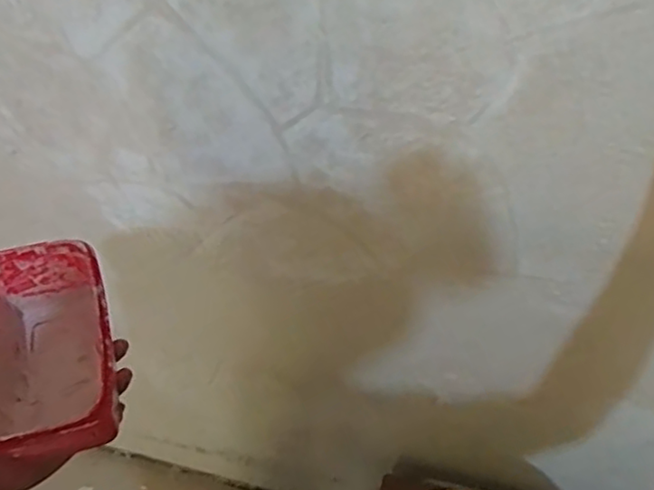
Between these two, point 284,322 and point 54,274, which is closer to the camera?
point 54,274

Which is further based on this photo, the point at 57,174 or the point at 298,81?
the point at 57,174

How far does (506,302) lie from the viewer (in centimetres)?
69.4

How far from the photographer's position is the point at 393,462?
1152 millimetres

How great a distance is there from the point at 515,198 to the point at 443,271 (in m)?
0.143

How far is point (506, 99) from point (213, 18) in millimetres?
243

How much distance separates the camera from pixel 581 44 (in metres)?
0.445

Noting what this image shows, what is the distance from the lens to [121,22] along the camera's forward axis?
536 mm

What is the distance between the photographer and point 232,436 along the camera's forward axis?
50.70 inches

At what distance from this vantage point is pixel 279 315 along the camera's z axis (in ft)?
2.830

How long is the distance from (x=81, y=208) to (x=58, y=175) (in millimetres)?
56

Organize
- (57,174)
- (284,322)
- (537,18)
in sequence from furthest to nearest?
(284,322) → (57,174) → (537,18)

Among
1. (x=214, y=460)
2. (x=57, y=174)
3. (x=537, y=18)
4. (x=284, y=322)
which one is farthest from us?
(x=214, y=460)

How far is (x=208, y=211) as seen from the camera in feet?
2.375

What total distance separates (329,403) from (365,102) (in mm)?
626

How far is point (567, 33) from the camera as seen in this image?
44.2 cm

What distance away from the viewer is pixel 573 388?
822 mm

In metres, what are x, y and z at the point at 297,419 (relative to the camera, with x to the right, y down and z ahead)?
(-0.054, 0.318, 1.147)

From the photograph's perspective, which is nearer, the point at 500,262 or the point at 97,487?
the point at 500,262

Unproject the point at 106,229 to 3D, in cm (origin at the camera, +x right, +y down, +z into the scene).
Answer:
(-27.5, -2.0, 79.6)

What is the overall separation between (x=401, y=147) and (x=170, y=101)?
0.219 m

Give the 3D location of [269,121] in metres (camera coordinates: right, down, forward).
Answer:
(-0.053, -0.114, 0.582)

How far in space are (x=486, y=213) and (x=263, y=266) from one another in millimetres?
299
